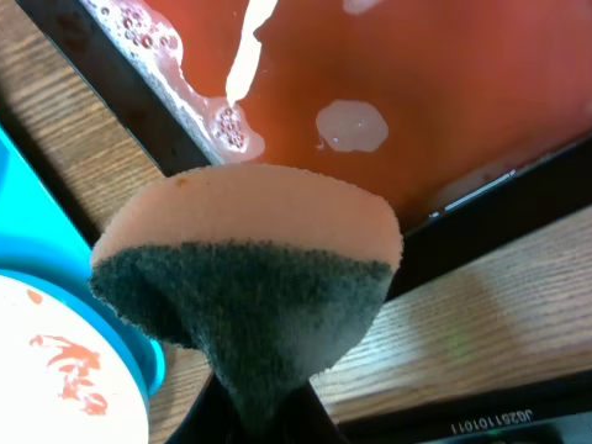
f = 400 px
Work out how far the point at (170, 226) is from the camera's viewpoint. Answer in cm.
approx. 6.5 centimetres

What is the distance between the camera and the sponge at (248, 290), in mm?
approx. 64 millimetres

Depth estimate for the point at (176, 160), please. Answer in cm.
approx. 17.3 centimetres

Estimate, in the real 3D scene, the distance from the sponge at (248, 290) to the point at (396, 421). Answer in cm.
approx. 23.4 centimetres

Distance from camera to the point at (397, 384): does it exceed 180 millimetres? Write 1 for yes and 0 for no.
1

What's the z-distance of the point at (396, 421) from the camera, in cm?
approx. 25.6 centimetres

